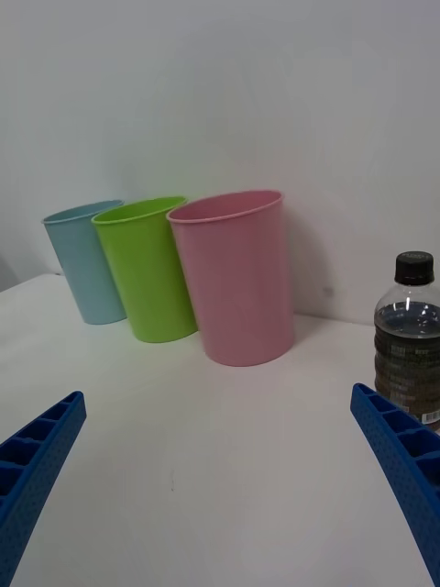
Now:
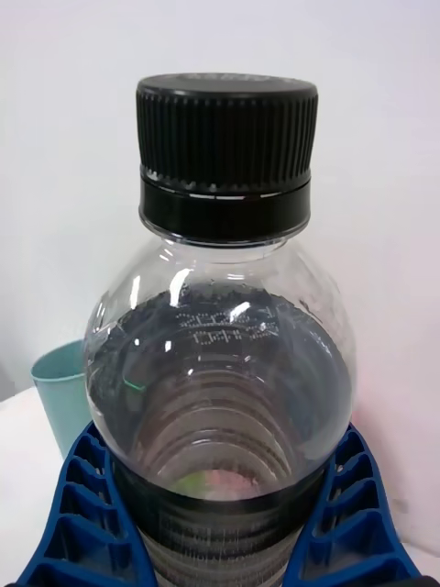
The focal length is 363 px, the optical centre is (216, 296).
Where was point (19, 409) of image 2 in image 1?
[30, 288]
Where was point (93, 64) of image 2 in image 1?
out of view
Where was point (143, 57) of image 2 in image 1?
out of view
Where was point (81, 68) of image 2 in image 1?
out of view
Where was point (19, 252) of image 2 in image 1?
[18, 139]
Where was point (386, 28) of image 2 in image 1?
out of view
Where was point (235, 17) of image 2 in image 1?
out of view
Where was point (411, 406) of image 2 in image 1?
[331, 202]
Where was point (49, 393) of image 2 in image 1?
[60, 231]
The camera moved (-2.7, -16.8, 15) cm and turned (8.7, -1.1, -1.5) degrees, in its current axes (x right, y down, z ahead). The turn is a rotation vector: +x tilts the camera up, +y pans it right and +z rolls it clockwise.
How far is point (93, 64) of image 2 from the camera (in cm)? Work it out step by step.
Match in image 1: out of view, so can't triangulate
Estimated depth ~ 49.5 cm
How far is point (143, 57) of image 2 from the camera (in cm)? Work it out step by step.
Match in image 1: out of view, so can't triangulate
Estimated depth ~ 44.1 cm
